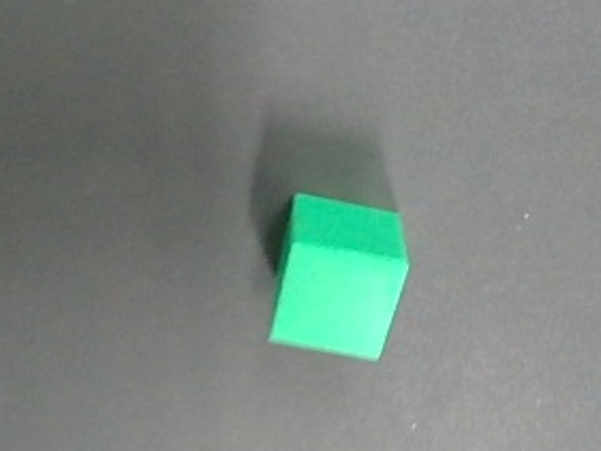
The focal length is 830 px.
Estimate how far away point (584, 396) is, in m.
0.308
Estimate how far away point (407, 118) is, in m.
0.256
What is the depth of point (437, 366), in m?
0.303
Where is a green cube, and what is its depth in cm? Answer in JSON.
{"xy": [341, 276], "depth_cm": 24.6}
